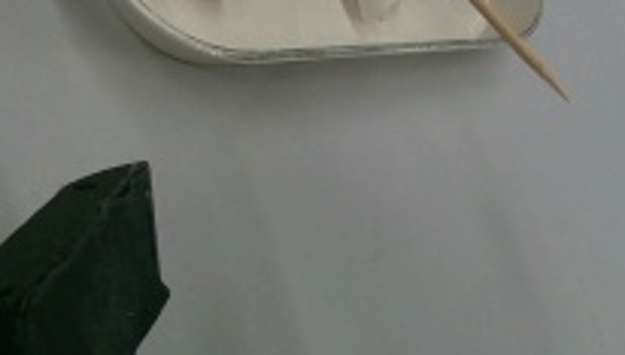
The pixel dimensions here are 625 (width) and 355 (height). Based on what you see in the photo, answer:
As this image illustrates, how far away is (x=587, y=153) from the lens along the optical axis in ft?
0.772

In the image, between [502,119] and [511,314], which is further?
[502,119]

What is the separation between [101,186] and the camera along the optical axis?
0.274ft

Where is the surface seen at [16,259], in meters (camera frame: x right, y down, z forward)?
(-0.030, 0.008, 0.069)

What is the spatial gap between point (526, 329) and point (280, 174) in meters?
0.089

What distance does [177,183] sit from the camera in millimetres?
149

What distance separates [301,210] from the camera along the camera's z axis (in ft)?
0.537

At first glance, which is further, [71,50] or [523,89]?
[523,89]

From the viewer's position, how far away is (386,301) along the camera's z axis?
0.554 feet

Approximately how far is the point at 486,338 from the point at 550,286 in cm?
3.4

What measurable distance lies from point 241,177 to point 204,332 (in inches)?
1.45

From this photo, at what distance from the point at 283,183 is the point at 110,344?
0.290ft

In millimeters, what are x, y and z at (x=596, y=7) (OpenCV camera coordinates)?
(120, -72, 270)

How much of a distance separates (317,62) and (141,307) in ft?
0.356

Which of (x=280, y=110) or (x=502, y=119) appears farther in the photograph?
(x=502, y=119)

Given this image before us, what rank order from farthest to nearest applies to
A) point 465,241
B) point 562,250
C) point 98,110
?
point 562,250, point 465,241, point 98,110

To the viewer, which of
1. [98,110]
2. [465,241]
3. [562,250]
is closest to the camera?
[98,110]

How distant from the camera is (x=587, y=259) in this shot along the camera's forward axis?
0.217 metres

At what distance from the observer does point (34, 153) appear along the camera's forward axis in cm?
13.5

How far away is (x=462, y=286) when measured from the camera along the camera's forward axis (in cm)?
18.4

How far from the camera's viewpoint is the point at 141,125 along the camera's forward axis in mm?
149

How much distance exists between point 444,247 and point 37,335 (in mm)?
137

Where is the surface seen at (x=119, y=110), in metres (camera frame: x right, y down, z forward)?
(-0.042, -0.015, 0.147)
